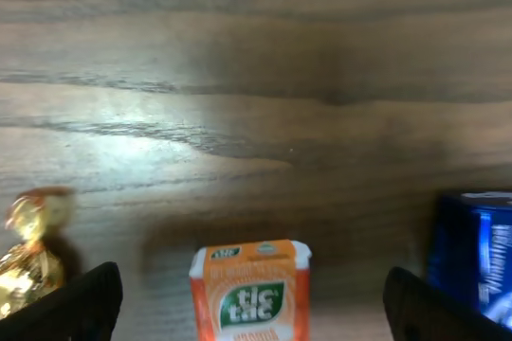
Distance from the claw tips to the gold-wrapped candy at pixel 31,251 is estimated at 3.0 in.
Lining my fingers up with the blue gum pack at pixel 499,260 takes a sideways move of 3.1 in right.
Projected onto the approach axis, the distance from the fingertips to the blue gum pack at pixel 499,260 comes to 0.3 in.
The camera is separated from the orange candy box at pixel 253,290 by 3.8 in.
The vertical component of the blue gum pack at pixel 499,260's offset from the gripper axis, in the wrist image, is 0.3 in up.
